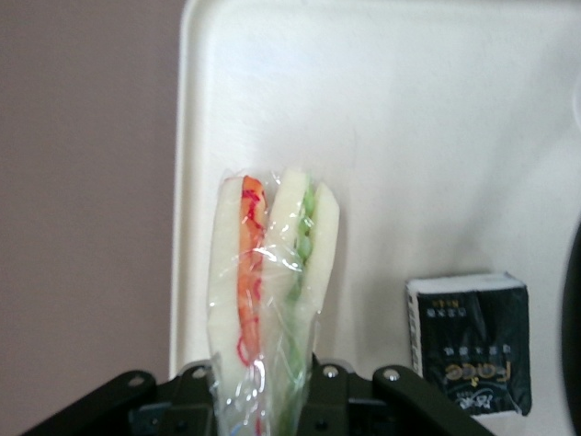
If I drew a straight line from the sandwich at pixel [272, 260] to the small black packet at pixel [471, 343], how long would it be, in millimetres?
Best guess: 109 millimetres.
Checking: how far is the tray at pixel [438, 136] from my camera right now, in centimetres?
I'd estimate 18.1 centimetres.
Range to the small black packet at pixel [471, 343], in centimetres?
It's 16.8 centimetres away.
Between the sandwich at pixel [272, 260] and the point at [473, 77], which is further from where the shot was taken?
The point at [473, 77] is more distant.
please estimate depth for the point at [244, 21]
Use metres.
About 0.181 metres.
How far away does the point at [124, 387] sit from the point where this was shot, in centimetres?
About 10.3 centimetres.
